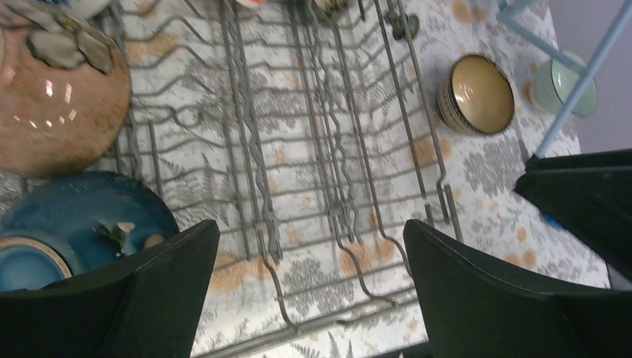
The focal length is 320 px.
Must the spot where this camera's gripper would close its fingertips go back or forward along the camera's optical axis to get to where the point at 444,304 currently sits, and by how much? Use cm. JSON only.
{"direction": "back", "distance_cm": 4.4}

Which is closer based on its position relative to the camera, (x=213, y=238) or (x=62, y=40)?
(x=213, y=238)

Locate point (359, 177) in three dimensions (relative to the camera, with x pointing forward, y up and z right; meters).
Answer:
(0.390, 0.006, 0.051)

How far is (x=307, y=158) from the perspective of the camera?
1.204 ft

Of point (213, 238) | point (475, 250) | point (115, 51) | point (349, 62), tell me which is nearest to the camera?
point (475, 250)

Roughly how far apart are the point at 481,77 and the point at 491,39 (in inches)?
5.84

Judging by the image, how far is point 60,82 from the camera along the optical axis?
0.20m

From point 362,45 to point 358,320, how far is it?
1.126ft

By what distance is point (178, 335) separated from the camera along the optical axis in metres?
0.10

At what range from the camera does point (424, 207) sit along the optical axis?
0.42 m

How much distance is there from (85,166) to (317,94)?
0.25 metres

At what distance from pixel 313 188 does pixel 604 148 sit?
1.968ft

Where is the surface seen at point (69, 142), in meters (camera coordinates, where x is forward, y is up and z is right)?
(0.218, 0.027, -0.171)

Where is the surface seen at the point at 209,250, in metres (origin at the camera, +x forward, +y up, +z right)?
(0.137, -0.029, -0.046)

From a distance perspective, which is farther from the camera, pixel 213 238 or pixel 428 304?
pixel 213 238

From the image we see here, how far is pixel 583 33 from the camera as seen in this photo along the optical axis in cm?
61.4

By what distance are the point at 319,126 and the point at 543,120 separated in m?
0.43

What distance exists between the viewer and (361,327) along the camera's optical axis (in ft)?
1.18

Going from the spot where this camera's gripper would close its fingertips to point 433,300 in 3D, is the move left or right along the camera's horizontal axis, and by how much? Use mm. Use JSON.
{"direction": "right", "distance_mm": 44}

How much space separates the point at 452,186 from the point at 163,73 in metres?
0.38

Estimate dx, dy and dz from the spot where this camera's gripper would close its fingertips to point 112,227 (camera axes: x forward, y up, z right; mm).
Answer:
(50, -9, -126)

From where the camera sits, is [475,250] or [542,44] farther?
[542,44]

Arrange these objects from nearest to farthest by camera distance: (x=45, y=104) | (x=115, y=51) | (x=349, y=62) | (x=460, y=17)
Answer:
(x=45, y=104) → (x=115, y=51) → (x=349, y=62) → (x=460, y=17)

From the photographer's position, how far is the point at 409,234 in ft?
0.47

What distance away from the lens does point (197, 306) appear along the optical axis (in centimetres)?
12.3

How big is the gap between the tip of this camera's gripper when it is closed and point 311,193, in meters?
0.21

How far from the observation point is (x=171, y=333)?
0.327ft
